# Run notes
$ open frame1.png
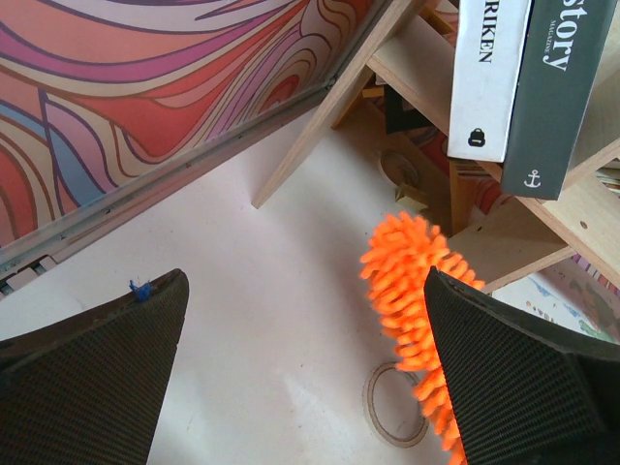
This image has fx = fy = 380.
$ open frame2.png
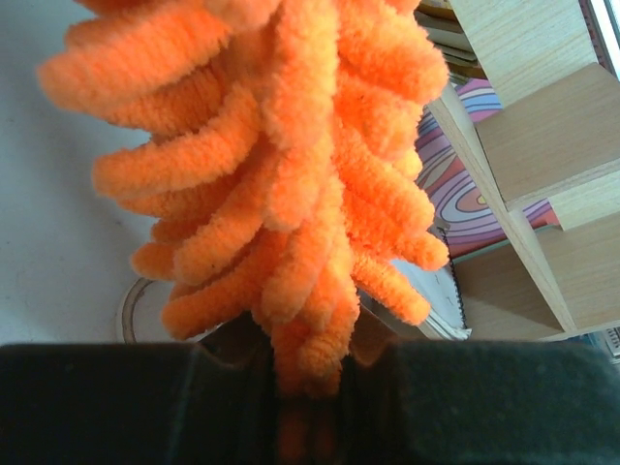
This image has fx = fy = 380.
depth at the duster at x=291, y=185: 0.071 meters
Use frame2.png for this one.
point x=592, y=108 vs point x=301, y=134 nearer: Point x=301, y=134
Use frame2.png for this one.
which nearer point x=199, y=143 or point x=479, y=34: Point x=199, y=143
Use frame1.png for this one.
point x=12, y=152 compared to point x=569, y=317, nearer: Point x=12, y=152
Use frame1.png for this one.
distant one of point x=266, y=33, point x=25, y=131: Point x=266, y=33
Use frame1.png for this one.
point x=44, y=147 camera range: 0.318 meters
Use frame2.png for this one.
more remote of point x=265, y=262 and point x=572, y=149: Point x=572, y=149
